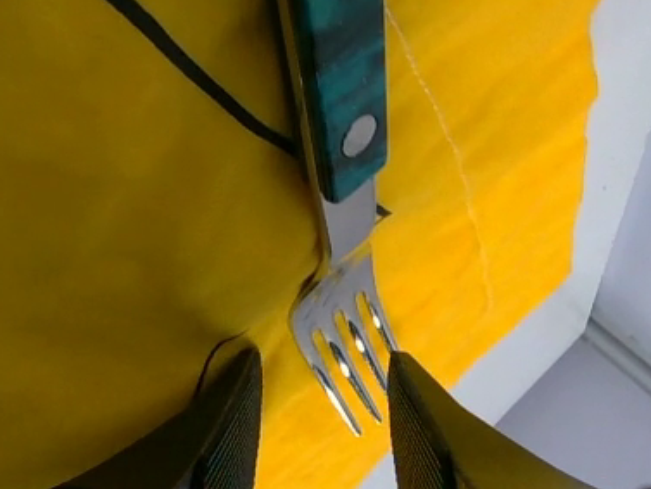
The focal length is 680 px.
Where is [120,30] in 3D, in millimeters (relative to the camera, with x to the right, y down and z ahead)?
(-20, -21, 69)

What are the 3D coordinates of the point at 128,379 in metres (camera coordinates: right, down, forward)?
(-0.032, 0.022, 0.109)

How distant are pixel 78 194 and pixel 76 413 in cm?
4.3

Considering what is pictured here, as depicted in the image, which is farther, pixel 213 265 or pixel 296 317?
pixel 296 317

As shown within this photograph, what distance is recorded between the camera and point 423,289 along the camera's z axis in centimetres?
18.8

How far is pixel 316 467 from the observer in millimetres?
226

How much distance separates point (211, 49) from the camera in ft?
0.262

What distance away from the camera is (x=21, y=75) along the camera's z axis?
0.064m

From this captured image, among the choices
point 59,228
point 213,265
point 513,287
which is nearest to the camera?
point 59,228

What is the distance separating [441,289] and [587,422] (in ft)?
1.844

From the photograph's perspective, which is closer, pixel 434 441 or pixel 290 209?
pixel 434 441

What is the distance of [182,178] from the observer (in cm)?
9.0

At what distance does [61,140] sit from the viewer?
7.2 cm

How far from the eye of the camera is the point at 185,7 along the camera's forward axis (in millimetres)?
73

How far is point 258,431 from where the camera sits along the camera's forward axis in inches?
5.24

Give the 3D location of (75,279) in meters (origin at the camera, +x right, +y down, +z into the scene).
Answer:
(-0.032, 0.004, 0.087)

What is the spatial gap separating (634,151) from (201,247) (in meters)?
0.230

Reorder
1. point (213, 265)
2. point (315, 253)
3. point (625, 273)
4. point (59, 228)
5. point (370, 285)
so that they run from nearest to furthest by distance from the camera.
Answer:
point (59, 228), point (213, 265), point (315, 253), point (370, 285), point (625, 273)

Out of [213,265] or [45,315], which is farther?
[213,265]

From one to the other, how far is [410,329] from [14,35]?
156mm

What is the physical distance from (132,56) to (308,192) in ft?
0.160

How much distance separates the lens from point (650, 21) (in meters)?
0.183

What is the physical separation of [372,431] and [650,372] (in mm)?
522
